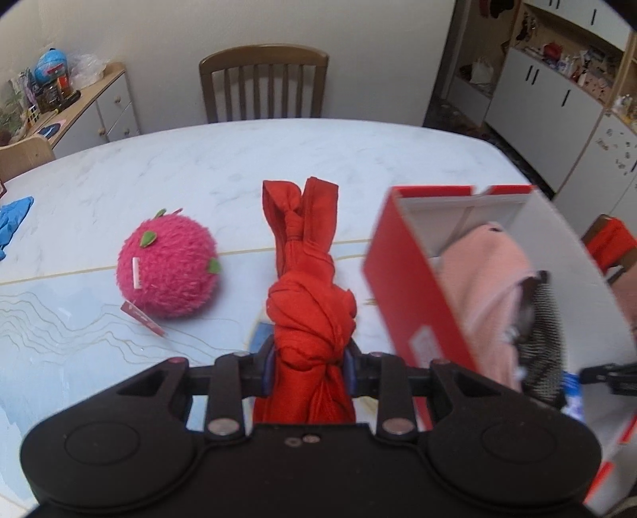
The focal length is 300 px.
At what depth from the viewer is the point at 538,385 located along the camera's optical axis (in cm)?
17.1

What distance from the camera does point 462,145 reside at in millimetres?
486

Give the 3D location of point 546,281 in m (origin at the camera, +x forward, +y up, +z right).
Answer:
(0.225, -0.013, 0.228)

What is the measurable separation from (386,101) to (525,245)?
3.352 feet

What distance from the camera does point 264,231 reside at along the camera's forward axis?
314mm

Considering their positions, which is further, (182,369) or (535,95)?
(535,95)

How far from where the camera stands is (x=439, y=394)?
7.7cm

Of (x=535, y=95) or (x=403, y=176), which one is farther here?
(x=535, y=95)

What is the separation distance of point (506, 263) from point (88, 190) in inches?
21.30

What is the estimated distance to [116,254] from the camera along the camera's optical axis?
0.915 feet

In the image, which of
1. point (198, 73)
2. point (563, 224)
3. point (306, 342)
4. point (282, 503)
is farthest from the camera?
point (198, 73)

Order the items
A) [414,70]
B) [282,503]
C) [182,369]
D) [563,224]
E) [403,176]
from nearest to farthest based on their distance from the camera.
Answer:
[282,503], [182,369], [563,224], [403,176], [414,70]

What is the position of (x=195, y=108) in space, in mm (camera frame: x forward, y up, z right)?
(929, 608, -452)

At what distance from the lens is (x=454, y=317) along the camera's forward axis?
0.489 feet

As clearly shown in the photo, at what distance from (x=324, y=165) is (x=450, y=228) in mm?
203

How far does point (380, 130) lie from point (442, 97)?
266.5 cm

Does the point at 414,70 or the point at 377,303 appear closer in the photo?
the point at 377,303

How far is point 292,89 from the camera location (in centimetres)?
92.3

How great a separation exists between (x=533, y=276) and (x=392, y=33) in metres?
1.066

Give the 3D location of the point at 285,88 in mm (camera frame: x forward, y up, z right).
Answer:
(911, 645, -108)

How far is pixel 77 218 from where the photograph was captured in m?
0.308

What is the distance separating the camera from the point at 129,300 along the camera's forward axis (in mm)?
204

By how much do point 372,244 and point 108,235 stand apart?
305 millimetres
